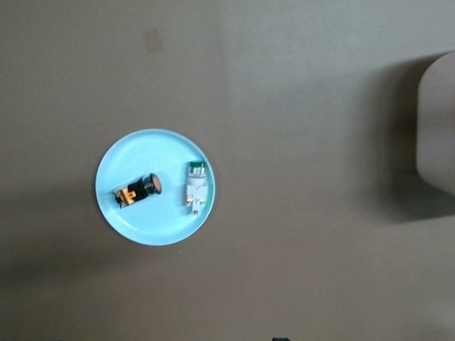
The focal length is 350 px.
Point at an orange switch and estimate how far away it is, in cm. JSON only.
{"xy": [139, 192], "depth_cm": 52.1}
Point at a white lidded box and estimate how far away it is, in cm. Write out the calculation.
Pixel: (448, 130)
Endpoints: (446, 55), (446, 192)
Size in the image = 192 - 55 = 137 px
True size: about 18.4 cm
Depth = focal length * true size / size in the image = 350 * 18.4 / 137 = 47.0 cm
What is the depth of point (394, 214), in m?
0.582
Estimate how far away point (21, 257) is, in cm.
58.7
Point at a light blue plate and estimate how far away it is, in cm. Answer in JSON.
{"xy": [156, 228], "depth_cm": 57.7}
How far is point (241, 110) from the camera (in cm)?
52.6
